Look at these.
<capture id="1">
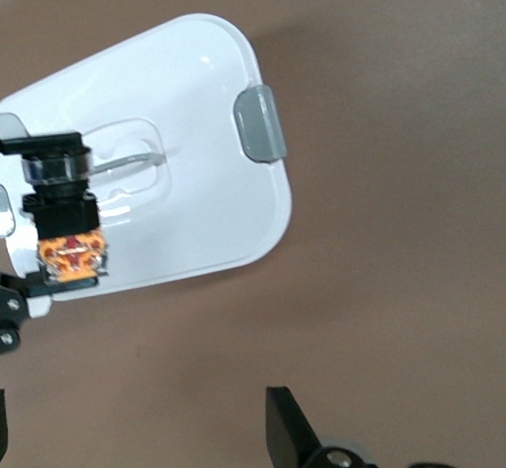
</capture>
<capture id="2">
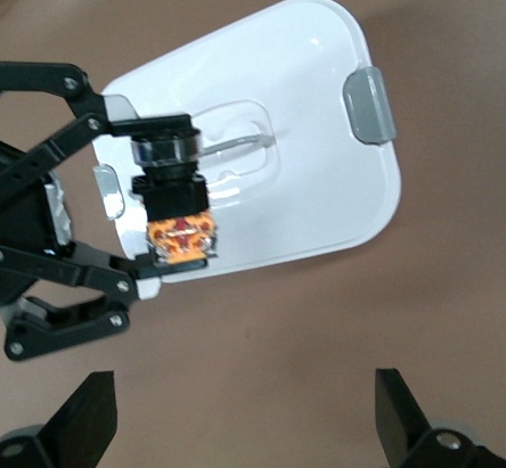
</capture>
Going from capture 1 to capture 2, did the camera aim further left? yes
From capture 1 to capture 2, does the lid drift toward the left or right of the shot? right
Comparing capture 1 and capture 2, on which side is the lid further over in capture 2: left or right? right
